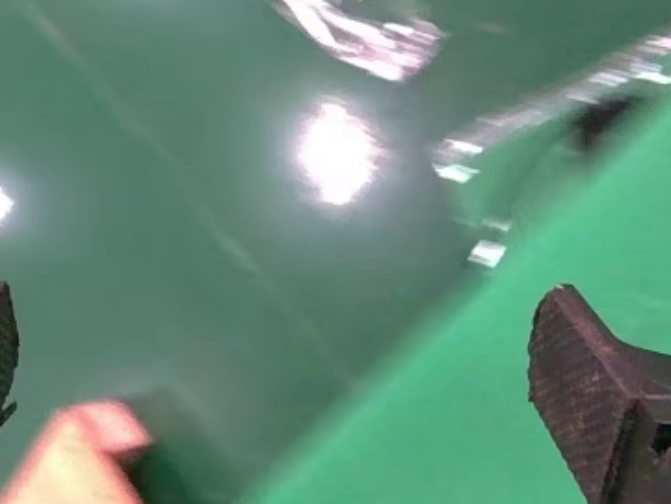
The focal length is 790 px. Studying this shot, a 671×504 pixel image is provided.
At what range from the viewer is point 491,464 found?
0.266m

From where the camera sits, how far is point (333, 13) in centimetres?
34.9

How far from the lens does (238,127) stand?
370 millimetres

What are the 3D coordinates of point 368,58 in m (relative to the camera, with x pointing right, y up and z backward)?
(0.012, 0.081, -0.341)

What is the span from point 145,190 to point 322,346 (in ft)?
0.408

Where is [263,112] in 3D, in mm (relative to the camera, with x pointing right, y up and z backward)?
(-35, 64, -364)

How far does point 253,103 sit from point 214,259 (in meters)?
0.075

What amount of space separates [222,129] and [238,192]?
1.27 inches

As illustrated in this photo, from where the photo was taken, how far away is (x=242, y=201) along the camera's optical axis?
0.367 m

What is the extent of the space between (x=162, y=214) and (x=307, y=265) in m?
0.086

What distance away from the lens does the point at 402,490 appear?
0.276 metres

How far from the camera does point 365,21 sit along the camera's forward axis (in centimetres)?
34.2

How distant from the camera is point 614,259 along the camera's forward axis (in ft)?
0.836

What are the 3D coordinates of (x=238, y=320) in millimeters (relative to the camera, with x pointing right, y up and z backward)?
(-46, -32, -366)

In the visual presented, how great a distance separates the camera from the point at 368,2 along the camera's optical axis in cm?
34.1

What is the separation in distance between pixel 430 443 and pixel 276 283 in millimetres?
113

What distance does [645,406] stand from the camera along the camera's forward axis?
0.124m

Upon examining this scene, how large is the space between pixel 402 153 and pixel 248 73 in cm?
8.8
